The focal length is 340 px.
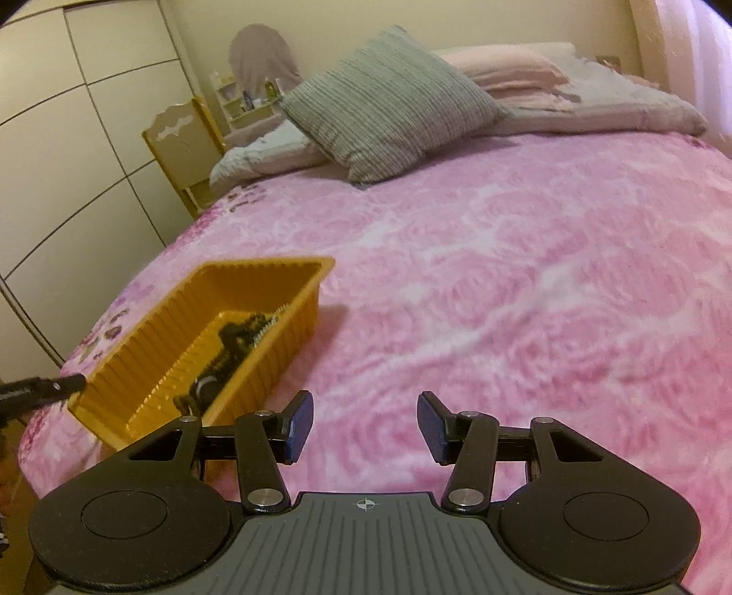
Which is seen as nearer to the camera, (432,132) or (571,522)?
(571,522)

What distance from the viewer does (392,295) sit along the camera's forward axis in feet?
1.234

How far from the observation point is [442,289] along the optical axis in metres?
0.360

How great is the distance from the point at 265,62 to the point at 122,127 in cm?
96.3

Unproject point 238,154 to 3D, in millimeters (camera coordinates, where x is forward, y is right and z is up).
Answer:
(988, -423, 539)

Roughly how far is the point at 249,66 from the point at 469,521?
95.73 inches

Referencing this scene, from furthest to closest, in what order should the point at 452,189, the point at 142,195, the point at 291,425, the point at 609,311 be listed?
the point at 142,195, the point at 452,189, the point at 609,311, the point at 291,425

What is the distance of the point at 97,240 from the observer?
1249 mm

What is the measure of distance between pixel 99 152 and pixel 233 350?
1747 mm

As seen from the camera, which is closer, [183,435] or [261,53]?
[183,435]

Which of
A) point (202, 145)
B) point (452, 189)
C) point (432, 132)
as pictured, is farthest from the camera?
point (202, 145)

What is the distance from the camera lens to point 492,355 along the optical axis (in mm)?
272

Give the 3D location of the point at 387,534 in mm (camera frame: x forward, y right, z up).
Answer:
(48, 4, -36)

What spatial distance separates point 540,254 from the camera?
36.0 centimetres

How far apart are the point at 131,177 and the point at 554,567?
2055 millimetres

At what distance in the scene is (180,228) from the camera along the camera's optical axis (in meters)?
1.779

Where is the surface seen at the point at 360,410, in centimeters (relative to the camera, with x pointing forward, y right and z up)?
(26.1, -0.4, -7.4)

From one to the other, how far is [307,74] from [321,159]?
4.365 feet

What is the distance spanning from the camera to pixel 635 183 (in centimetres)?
42.8

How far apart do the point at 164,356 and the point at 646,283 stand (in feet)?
1.815

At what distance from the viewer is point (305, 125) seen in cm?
73.1

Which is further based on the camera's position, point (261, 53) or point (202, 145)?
point (261, 53)

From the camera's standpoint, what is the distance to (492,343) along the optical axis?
283mm
